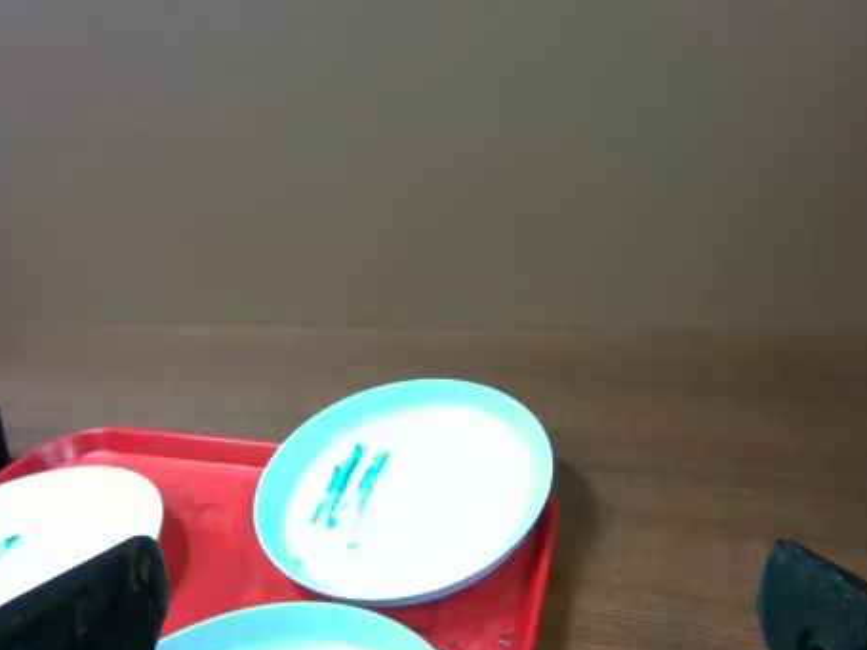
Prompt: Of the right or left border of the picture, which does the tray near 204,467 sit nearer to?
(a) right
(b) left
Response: b

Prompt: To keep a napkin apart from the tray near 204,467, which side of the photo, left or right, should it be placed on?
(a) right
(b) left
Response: a

